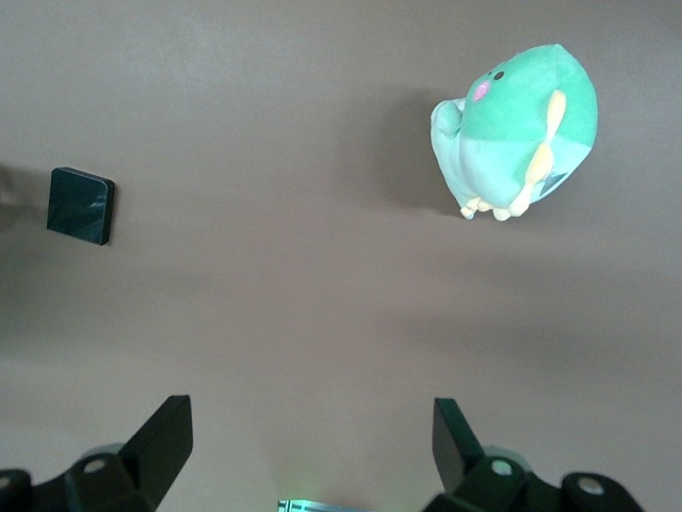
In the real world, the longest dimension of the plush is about 7 in.
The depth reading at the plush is 13 in.
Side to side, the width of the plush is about 4 in.
